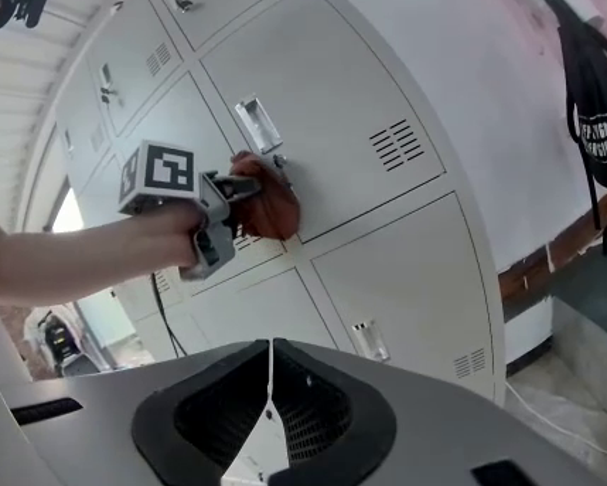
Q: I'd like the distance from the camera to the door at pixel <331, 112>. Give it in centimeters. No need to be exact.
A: 31 cm.
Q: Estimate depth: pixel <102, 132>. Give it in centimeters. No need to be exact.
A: 39 cm.
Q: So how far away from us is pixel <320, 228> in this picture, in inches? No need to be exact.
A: 14 in.
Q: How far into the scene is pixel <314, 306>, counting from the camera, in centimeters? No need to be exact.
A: 39 cm.
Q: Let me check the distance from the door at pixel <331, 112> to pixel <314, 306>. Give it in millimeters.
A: 332 mm.
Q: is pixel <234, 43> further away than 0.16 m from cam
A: Yes.
